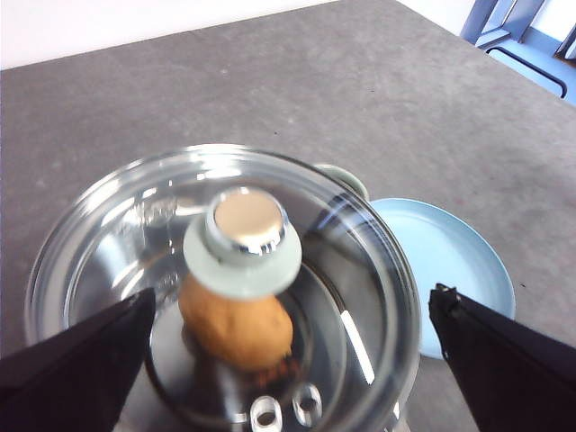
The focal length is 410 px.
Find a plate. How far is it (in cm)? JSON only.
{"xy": [446, 252], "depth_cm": 49.3}
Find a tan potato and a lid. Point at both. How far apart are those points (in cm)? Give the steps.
Tan potato: pixel (247, 333), depth ≈ 28.5 cm
Lid: pixel (345, 378), depth ≈ 30.0 cm
Offset in the image plane ≈ 7.9 cm
Depth offset = 30.0 - 28.5 = 1.5 cm
Total distance = sqrt(offset in the image plane^2 + depth offset^2) = sqrt(7.9^2 + 1.5^2) = 8.0 cm
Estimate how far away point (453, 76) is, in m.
0.804
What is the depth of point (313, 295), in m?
0.375
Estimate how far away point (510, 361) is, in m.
0.093
